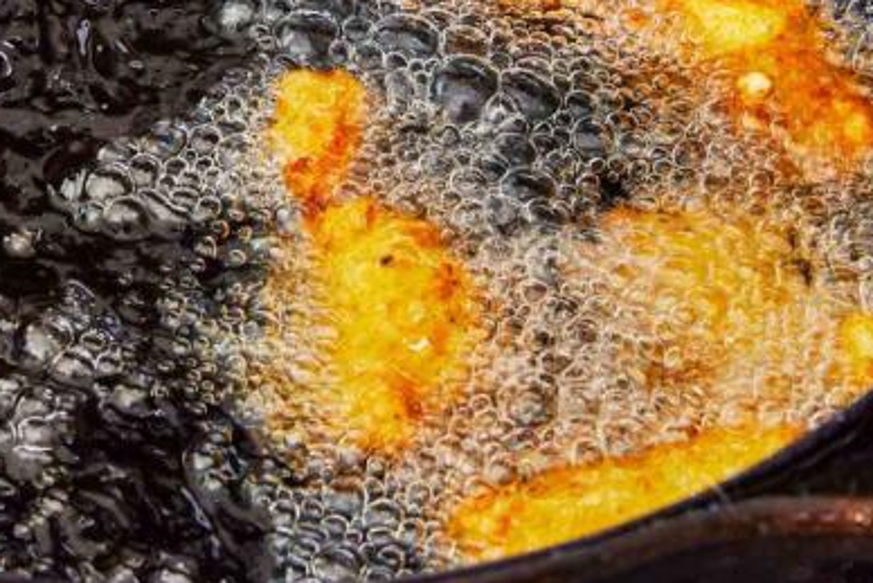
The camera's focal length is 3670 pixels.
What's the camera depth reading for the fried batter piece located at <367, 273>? 0.564 metres
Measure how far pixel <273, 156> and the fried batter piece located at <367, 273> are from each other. 0.032 metres
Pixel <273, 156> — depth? 0.586 metres
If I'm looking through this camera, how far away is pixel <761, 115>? 0.601 metres
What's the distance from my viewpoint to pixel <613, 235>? 0.580 metres
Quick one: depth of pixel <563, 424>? 0.554 metres
